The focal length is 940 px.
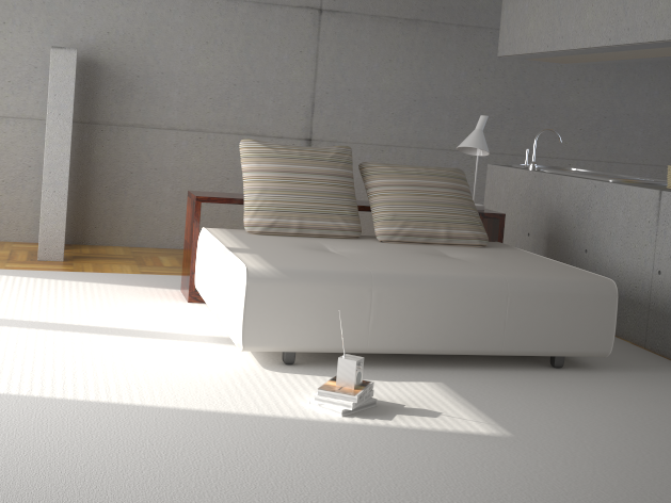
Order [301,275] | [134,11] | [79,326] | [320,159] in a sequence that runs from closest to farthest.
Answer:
[301,275] → [79,326] → [320,159] → [134,11]

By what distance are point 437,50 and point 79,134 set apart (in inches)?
137

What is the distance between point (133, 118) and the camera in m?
8.33

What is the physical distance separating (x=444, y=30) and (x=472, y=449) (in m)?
5.90

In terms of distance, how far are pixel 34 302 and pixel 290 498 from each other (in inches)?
126

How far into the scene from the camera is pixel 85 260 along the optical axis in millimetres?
7584

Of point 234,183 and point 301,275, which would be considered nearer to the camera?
point 301,275

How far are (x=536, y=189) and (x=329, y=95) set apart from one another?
7.53 ft

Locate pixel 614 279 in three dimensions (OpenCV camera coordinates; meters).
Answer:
(1.89, 0.18, 6.49)

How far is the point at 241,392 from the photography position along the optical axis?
174 inches

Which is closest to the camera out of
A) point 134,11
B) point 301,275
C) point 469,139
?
point 301,275

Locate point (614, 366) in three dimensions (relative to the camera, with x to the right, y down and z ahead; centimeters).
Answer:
(162, 66, 560)

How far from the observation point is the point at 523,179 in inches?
305

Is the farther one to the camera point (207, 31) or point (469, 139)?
point (207, 31)

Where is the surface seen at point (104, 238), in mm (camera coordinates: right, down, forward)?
(-2082, -120, 8426)

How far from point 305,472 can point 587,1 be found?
4.71 m

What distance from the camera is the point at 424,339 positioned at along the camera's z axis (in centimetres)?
506

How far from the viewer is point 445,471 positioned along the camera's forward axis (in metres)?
3.66

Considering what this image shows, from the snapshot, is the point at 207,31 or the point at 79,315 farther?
the point at 207,31

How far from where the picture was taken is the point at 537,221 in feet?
24.7

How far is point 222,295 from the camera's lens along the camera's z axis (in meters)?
5.22

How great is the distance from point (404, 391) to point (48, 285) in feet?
9.72

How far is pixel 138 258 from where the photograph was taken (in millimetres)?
7913
